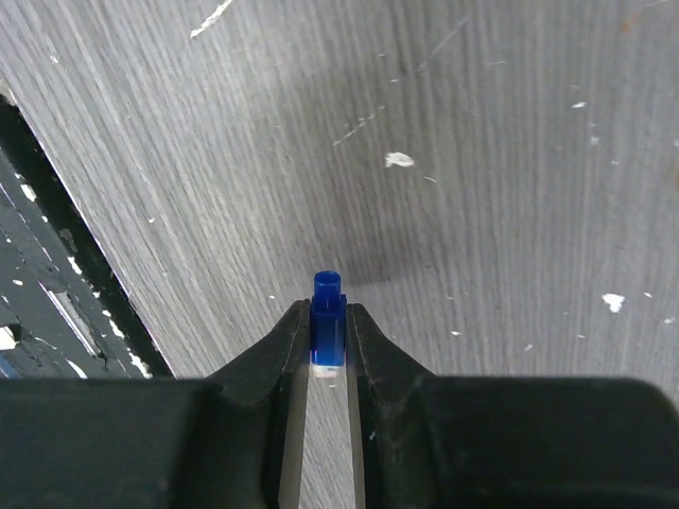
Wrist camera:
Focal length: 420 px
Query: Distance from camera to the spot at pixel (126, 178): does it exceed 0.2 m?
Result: no
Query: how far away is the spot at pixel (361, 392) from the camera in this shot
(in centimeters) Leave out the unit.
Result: 7.1
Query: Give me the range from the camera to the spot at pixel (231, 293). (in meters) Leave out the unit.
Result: 0.167
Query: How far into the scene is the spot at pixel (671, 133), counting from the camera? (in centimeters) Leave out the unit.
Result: 13.1
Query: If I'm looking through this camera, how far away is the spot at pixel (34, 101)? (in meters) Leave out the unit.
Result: 0.130
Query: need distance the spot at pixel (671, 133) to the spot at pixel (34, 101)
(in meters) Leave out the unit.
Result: 0.201
